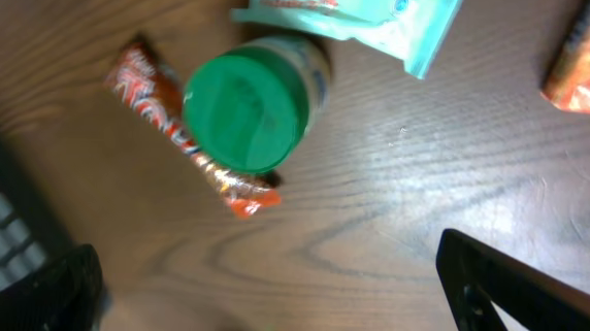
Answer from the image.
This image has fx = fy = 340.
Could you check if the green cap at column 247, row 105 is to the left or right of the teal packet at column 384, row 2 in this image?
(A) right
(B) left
B
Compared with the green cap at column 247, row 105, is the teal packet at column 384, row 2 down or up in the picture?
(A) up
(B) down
A
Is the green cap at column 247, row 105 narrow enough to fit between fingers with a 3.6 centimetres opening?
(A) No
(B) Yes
A
